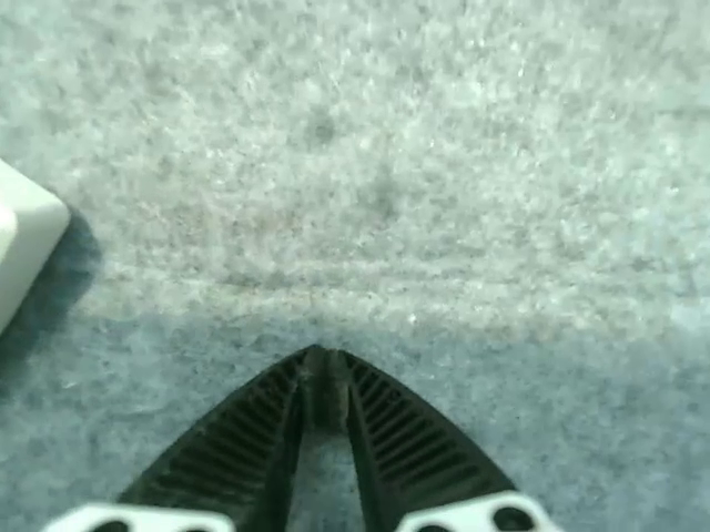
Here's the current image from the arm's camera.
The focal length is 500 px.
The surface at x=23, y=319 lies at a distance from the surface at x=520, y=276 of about 116 mm.
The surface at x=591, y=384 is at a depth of 119 mm.
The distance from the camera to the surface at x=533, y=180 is 113 mm.
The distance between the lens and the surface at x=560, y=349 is 118 mm.
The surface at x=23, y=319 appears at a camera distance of 117 mm.
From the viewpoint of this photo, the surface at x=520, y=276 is 116 mm away.
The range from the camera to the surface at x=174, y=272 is 116 mm.
